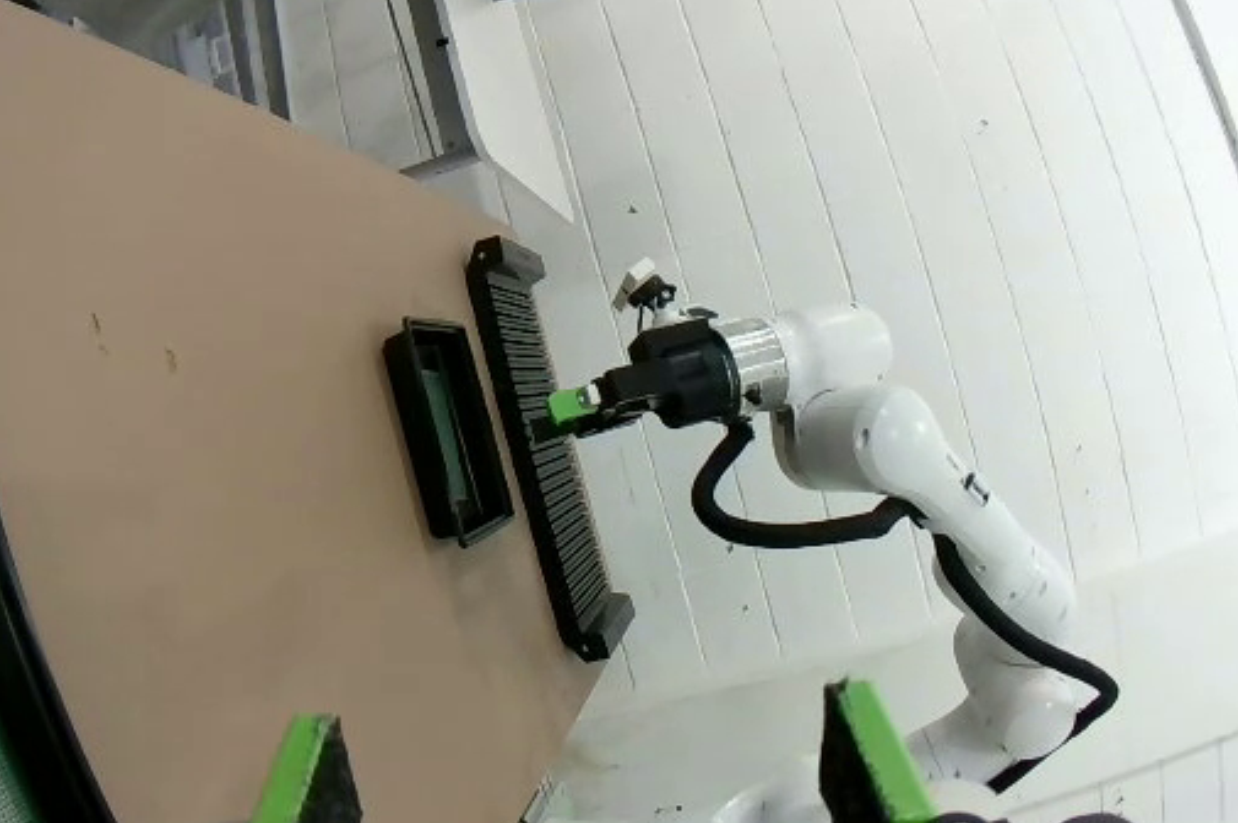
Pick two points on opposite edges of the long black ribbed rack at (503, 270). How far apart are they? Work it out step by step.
Actual span ≈ 46.8 cm
Edges: (495, 239), (603, 656)
Span in pixels = √((603 - 495)² + (656 - 239)²) = 431 px
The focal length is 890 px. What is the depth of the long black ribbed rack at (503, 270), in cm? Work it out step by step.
Distance = focal length · actual span / span in pixels = 890 · 46.8 / 431 = 96.6 cm
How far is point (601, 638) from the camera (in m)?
0.953
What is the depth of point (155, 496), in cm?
38.8
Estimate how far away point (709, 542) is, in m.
2.115
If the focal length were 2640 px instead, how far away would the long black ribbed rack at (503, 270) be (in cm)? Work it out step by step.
Distance = focal length · actual span / span in pixels = 2640 · 46.8 / 431 = 286.7 cm
